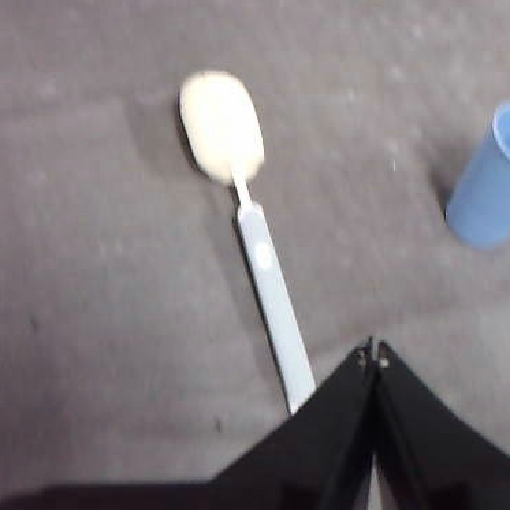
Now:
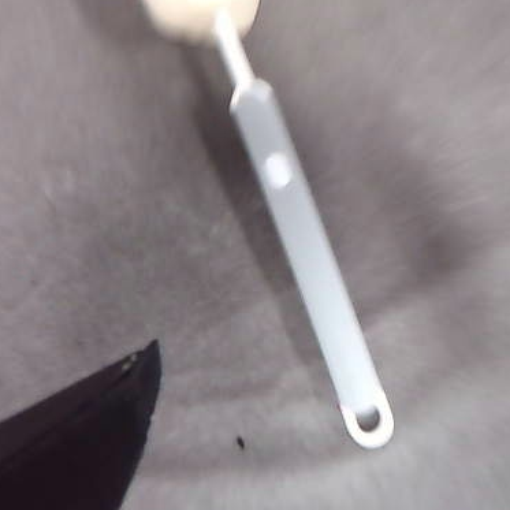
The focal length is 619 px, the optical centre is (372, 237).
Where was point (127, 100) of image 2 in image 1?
[163, 208]
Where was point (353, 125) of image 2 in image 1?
[307, 243]
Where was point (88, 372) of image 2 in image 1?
[116, 367]
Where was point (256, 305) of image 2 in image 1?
[236, 340]
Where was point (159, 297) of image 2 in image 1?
[171, 326]
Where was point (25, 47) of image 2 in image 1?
[99, 167]
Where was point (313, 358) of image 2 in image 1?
[271, 377]
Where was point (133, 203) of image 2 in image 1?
[160, 267]
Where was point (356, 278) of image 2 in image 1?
[303, 333]
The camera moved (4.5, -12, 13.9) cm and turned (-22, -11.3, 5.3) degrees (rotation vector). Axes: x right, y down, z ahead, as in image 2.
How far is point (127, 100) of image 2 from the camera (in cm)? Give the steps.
Same point in image 1: (163, 208)
Lens distortion: small
Corrected for the turn = (163, 208) rotated by (22, 11.3, -5.3) degrees = (268, -24)
Disparity in x = 268 − 127 = 141 px
Pixels from centre = 268 − 372 = -104 px
Depth = (focal length × move right − pixels from centre × move ahead) ÷ disparity = (619 × 4.5 − (-104) × 13.9) ÷ 141 = (2785.5 − (-1445.6)) ÷ 141 = 4231.1 ÷ 141 = 30.0 cm
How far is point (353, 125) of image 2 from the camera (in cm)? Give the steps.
Same point in image 1: (307, 243)
Lens distortion: small
Corrected for the turn = (307, 243) rotated by (22, 11.3, -5.3) degrees = (420, -6)
Disparity in y = -6 − 125 = -131 px
Pixels from centre = -6 − 237 = -243 px
Depth = (focal length × move down − pixels from centre × move ahead) ÷ disparity = (619 × (-12) − (-243) × 13.9) ÷ (-131) = (-7428 − (-3377.7)) ÷ (-131) = -4050.3 ÷ (-131) = 30.9 cm
